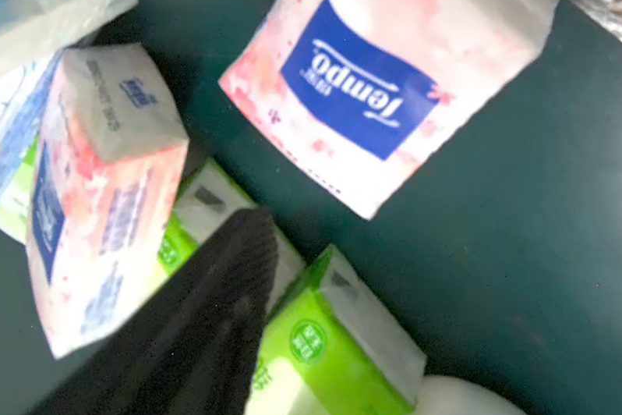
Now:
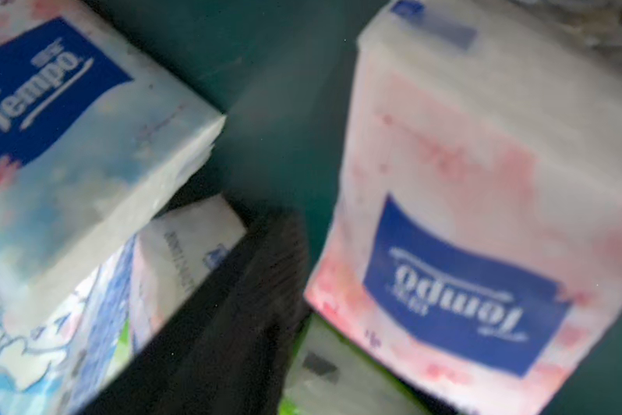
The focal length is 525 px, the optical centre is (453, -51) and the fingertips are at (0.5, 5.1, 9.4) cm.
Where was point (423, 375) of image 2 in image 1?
[308, 150]
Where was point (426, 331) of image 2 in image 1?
[323, 110]
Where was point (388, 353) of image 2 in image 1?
[285, 129]
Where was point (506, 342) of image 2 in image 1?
[382, 126]
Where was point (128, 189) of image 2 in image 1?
out of view
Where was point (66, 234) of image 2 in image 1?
[12, 16]
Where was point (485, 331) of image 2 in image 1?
[370, 114]
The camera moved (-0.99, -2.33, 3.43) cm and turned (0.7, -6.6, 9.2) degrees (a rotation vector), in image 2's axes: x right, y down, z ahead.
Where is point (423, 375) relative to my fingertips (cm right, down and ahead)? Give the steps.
Match in image 1: (308, 150)
Lens distortion: small
Corrected for the turn = (308, 150) rotated by (-0.7, 6.6, -9.2) degrees = (404, 169)
Parallax in y = 169 - 375 = -206 px
Pixels from centre = 169 - (-51) = 220 px
Depth = (focal length · move down - pixels from centre · move ahead) / parallax = (525 · (-2.33) - 220 · 3.43) / (-206) = (-1223.25 - 754.6) / (-206) = -1977.85 / (-206) = 9.6 cm
Right of the camera ≈ -0.6 cm
Down from the camera ≈ 7.3 cm
Offset = (right, down, depth) - fingertips = (-0.6, 7.3, 9.6) - (0.5, 5.1, 9.4) = (-1.1, 2.2, 0.2) cm
Between the fingers? no
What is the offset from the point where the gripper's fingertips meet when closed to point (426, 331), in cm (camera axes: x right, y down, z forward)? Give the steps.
Match in image 1: (323, 110)
Lens distortion: small
Corrected for the turn = (323, 110) rotated by (-0.7, 6.6, -9.2) degrees = (412, 128)
Parallax in y = 128 - 331 = -203 px
Pixels from centre = 128 - (-51) = 179 px
Depth = (focal length · move down - pixels from centre · move ahead) / parallax = (525 · (-2.33) - 179 · 3.43) / (-203) = (-1223.25 - 613.97) / (-203) = -1837.22 / (-203) = 9.1 cm
Right of the camera ≈ -0.5 cm
Down from the camera ≈ 6.2 cm
Offset = (right, down, depth) - fingertips = (-0.5, 6.2, 9.1) - (0.5, 5.1, 9.4) = (-1.0, 1.1, -0.3) cm
Between the fingers? yes
